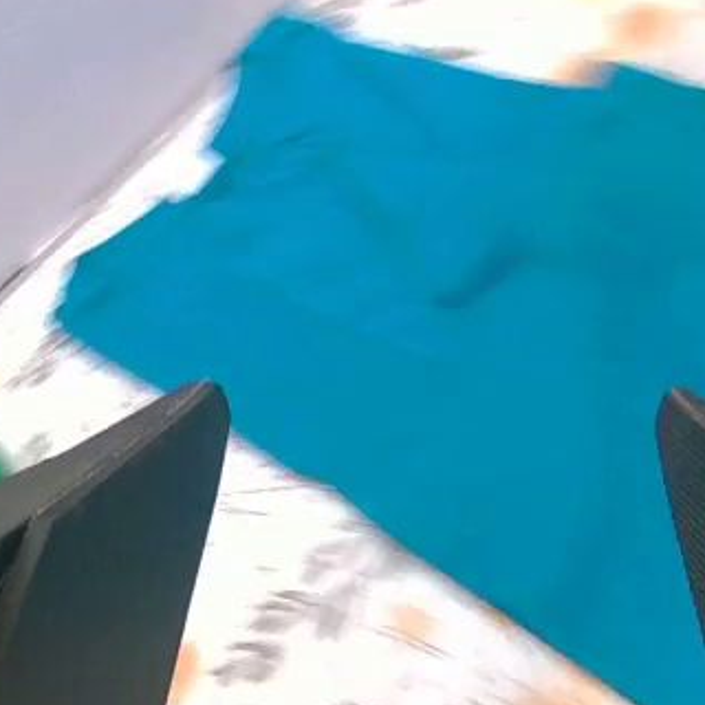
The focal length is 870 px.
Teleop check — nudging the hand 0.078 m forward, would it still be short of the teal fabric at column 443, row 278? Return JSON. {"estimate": true}
